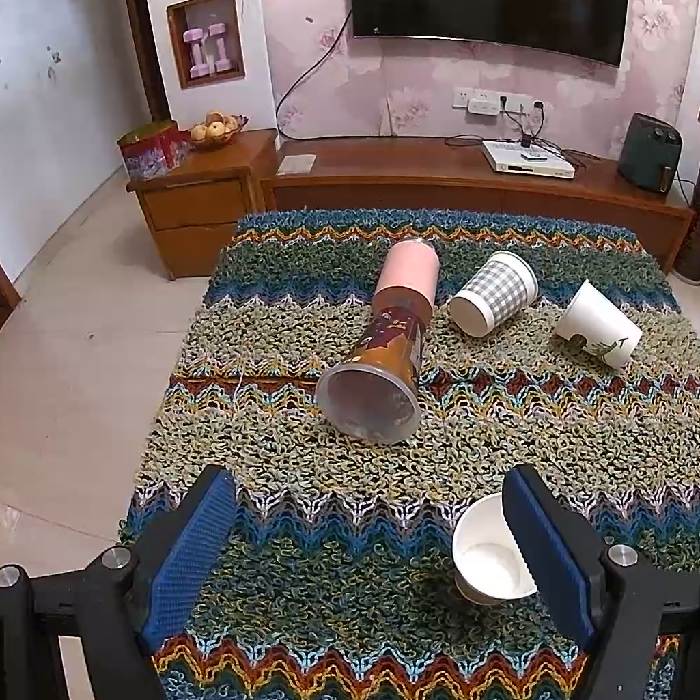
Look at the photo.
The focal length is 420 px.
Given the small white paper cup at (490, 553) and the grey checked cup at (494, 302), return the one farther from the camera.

The grey checked cup.

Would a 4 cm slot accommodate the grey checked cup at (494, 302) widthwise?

No.

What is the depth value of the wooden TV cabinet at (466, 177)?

~134.1 cm.

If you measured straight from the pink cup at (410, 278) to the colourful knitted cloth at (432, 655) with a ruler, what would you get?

~35.4 cm.

